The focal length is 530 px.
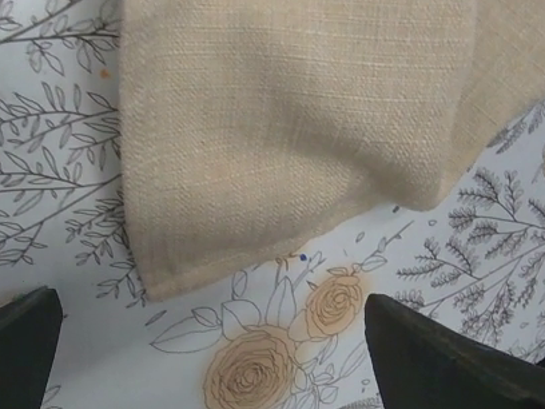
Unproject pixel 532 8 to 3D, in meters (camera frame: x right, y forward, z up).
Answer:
(0.078, 0.172, 0.059)

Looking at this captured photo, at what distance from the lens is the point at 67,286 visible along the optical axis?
0.147 metres

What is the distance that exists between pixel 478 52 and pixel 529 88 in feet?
0.071

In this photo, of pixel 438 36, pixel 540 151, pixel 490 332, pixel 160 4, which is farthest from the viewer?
pixel 490 332

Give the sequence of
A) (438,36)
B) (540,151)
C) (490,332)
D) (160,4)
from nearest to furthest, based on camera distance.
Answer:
(160,4)
(438,36)
(540,151)
(490,332)

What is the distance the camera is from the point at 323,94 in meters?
0.135

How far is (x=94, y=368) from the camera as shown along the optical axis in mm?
158

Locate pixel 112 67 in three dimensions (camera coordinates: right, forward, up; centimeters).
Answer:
(-4.3, 13.9, 3.7)

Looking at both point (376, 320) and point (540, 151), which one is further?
point (540, 151)

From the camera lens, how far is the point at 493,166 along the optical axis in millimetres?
226

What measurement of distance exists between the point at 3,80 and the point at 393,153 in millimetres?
103

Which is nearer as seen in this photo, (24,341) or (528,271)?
(24,341)

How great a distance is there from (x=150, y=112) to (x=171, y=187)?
0.022 metres

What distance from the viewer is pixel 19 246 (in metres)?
0.137

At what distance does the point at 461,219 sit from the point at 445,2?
111 millimetres

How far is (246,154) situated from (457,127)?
79 millimetres

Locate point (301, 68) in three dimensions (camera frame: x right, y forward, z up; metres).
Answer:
(0.007, 0.132, 0.033)

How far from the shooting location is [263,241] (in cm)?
16.8

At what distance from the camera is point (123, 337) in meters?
0.161

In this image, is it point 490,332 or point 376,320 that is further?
point 490,332

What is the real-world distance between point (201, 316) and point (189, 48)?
89 mm

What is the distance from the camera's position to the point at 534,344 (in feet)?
0.929

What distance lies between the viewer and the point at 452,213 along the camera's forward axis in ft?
0.727
